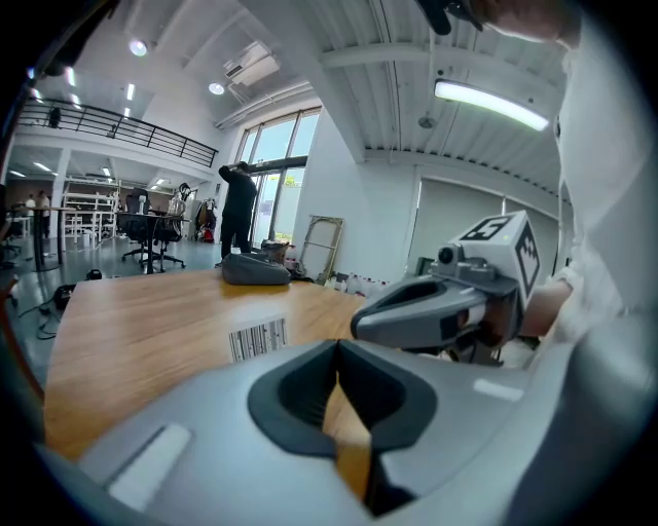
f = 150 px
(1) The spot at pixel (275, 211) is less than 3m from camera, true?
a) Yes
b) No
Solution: b
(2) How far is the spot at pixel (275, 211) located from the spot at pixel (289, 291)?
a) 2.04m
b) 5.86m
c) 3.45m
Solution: c
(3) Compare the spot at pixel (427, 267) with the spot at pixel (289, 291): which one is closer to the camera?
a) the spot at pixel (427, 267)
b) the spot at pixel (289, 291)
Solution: b
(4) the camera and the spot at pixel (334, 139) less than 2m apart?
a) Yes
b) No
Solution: b
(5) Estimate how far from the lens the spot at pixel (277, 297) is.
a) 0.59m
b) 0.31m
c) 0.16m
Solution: a
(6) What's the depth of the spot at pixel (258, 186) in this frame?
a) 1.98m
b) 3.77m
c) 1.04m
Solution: b
